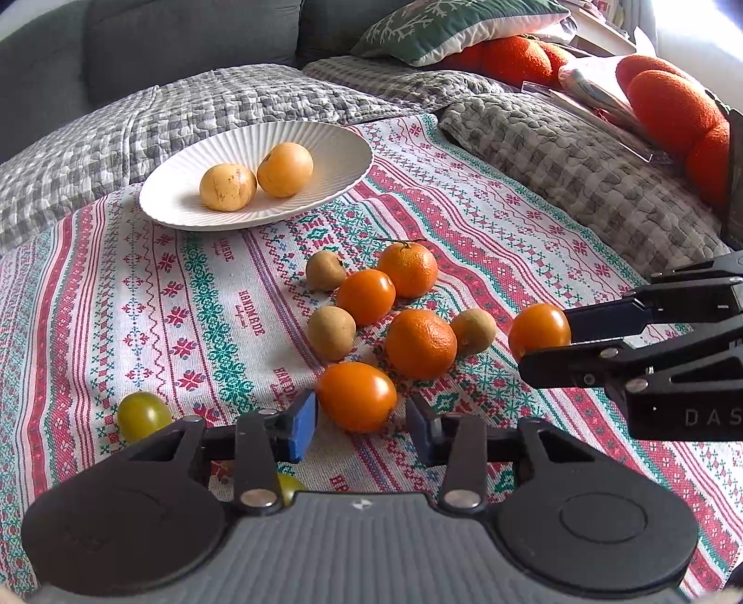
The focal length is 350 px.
**From the viewpoint of someone standing in front of the camera but facing toward the lens, on which side, right or left, does the yellow fruit at <284, 170> sit relative to the mandarin at <419, 343>?**
right

**In the camera's image, would moving the mandarin at <419, 343> straight to the right head it toward the yellow fruit at <284, 170>?**
no

**In a coordinate system for this image where y increases upward, would the mandarin at <419, 343> get a higher y value than the yellow fruit at <284, 170>?**
no

**Were both items moved onto the same ray from the camera without changing their distances, which would be the occluder, the yellow fruit at <284, 170> or the mandarin at <419, 343>?**
the mandarin

